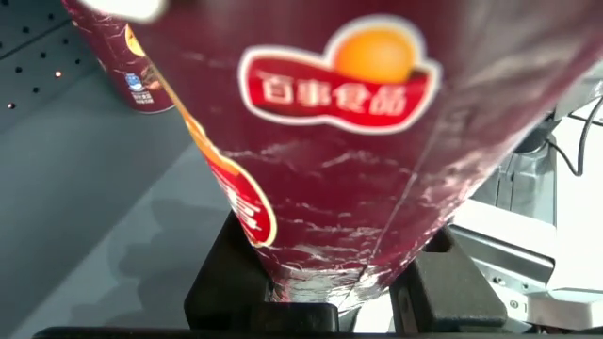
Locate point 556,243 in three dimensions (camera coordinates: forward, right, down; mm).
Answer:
(403, 338, 93)

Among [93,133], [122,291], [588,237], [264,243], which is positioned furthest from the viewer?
[588,237]

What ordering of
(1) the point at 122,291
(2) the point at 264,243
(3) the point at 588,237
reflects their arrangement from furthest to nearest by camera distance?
(3) the point at 588,237 → (1) the point at 122,291 → (2) the point at 264,243

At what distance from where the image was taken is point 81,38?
0.318m

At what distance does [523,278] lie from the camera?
39.9 centimetres

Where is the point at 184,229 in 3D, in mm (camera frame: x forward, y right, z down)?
(260, -99, 48)

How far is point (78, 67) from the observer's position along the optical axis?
1.074 feet

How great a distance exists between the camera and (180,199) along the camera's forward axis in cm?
27.6

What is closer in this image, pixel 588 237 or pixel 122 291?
pixel 122 291

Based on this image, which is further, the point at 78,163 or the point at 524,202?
the point at 524,202

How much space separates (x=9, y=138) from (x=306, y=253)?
356 mm

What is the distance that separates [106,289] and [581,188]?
0.586 meters

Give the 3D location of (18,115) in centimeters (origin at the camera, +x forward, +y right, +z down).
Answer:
(29.4, -27.4, -5.6)

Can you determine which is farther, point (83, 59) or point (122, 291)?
point (83, 59)

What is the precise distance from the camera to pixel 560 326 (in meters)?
0.347

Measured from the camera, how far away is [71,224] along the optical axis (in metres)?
0.254

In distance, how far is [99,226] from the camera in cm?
25.5

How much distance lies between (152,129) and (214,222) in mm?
129

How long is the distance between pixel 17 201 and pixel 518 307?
54.1cm

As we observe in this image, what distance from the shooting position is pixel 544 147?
0.461 m

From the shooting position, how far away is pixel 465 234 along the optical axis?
414 millimetres

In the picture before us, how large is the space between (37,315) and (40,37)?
24.6 cm

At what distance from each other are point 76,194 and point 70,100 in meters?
0.116
